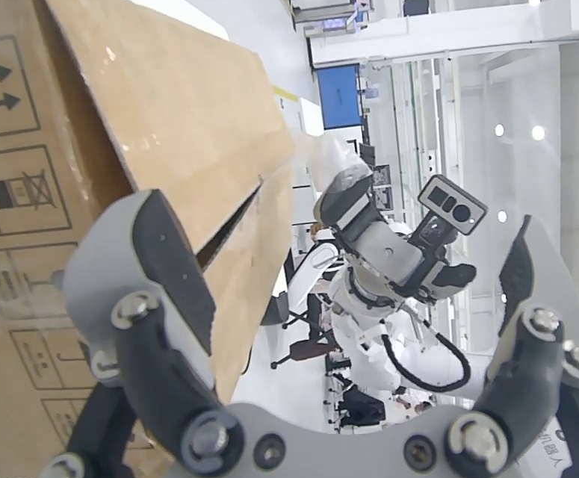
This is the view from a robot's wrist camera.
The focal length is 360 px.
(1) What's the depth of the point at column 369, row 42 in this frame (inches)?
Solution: 201.7 inches.
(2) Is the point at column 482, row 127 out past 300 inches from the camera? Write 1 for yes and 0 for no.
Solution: 0
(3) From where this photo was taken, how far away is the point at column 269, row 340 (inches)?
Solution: 124.9 inches.
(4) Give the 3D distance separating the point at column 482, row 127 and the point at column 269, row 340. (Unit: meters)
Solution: 5.069 meters.
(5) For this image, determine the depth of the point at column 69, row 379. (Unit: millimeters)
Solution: 180 millimeters.
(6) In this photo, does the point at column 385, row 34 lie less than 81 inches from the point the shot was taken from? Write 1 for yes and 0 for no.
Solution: 0
